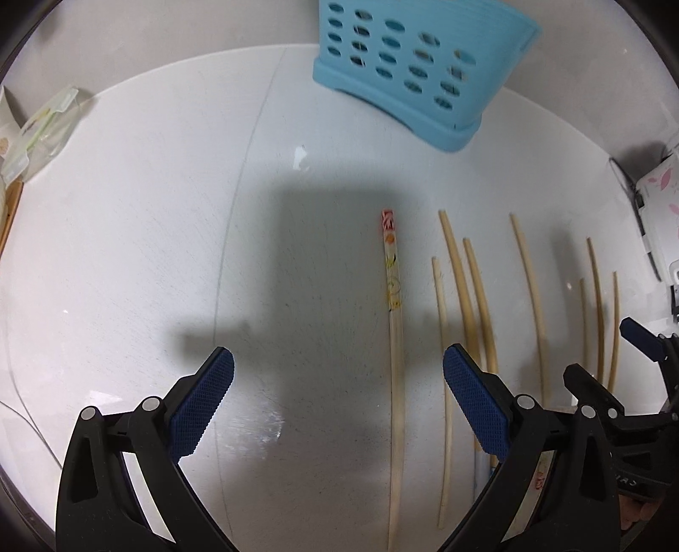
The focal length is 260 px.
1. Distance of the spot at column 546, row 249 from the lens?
about 17.0 cm
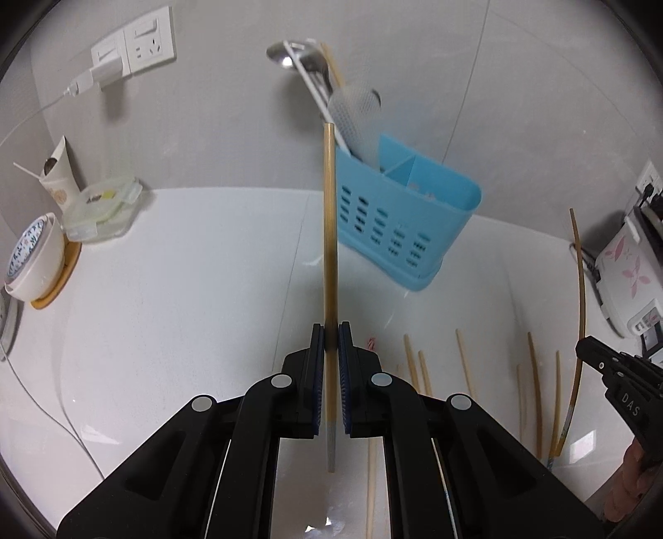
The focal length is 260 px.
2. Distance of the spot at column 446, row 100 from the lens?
about 24.7 cm
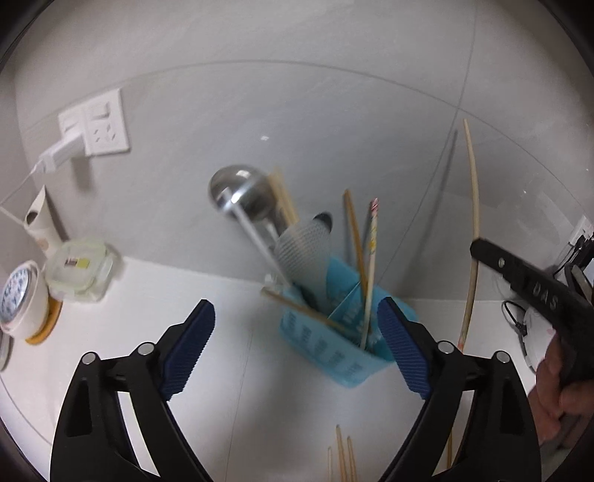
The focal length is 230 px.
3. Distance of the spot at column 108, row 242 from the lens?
about 36.6 cm
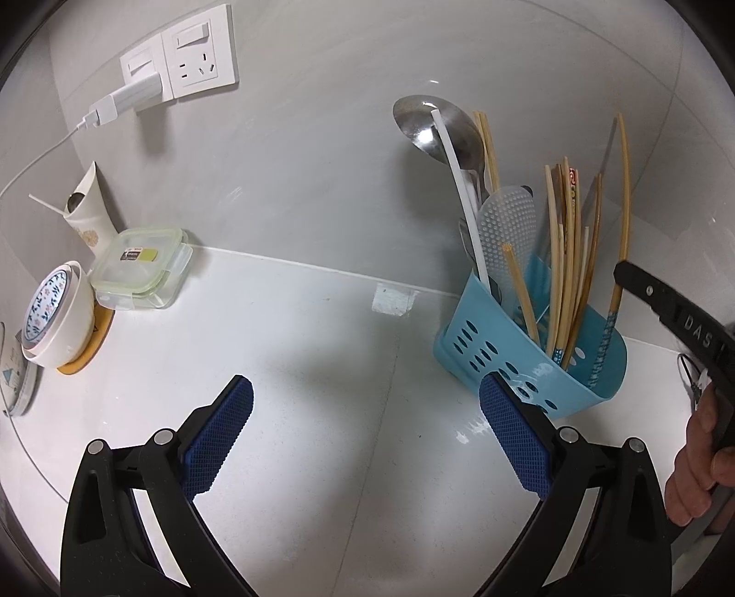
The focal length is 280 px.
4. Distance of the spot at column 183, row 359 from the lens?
about 28.9 cm
